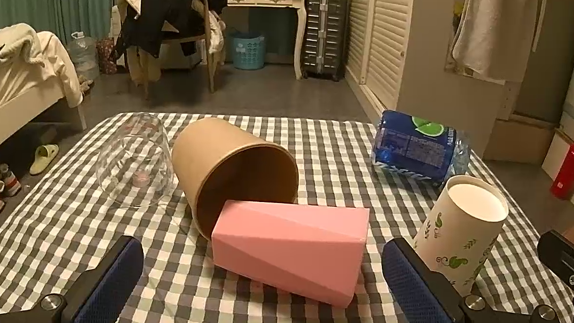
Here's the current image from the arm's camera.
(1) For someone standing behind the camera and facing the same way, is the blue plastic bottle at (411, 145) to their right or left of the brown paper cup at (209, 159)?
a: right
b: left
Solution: a: right
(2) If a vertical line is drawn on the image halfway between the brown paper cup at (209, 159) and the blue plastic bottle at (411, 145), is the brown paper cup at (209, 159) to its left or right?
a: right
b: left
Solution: b: left
